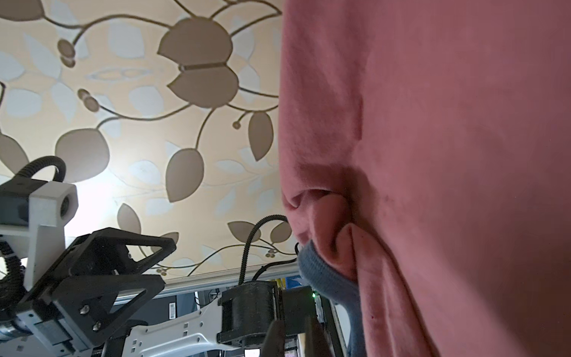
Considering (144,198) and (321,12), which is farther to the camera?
(144,198)

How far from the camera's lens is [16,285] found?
253mm

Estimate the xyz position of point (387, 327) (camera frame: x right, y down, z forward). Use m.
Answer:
(0.055, 0.076, 0.132)

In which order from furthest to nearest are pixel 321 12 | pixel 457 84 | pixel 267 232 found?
pixel 267 232
pixel 321 12
pixel 457 84

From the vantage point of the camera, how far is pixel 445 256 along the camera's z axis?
0.089 metres

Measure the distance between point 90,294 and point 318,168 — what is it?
25.1 cm

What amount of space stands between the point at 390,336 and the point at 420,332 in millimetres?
20

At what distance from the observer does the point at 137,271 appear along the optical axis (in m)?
0.314

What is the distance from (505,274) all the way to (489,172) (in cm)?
2.7

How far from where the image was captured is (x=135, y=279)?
0.877 ft

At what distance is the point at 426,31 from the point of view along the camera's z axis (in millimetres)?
78

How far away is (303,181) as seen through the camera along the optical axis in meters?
0.175

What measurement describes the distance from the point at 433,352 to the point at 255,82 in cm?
51.6

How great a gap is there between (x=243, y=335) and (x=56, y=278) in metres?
0.216

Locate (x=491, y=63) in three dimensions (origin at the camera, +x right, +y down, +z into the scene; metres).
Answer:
(0.049, -0.025, 0.059)

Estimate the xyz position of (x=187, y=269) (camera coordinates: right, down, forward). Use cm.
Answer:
(-29.3, 25.7, 76.3)

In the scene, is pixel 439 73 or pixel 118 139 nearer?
pixel 439 73

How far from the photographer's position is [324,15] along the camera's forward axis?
0.387 ft

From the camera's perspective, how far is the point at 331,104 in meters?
0.145

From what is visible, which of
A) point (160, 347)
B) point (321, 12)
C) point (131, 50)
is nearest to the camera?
point (321, 12)

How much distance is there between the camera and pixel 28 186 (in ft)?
0.792

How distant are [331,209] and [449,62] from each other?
11.3 centimetres

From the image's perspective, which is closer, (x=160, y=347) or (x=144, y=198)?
(x=160, y=347)
